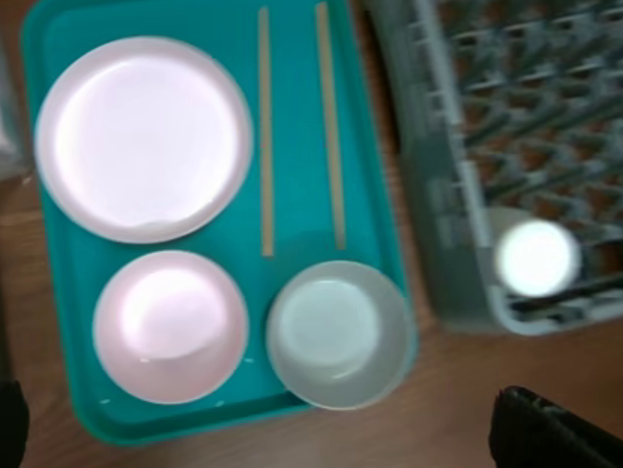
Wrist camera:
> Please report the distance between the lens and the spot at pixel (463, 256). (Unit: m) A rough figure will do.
0.40
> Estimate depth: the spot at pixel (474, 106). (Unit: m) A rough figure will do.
0.49
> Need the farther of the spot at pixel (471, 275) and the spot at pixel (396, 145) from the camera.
spot at pixel (396, 145)
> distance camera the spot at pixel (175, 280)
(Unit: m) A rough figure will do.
0.40
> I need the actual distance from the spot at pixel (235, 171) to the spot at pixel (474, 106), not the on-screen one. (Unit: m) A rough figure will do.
0.24
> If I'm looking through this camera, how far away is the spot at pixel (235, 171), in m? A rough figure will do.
0.44
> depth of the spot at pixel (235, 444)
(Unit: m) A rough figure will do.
0.42
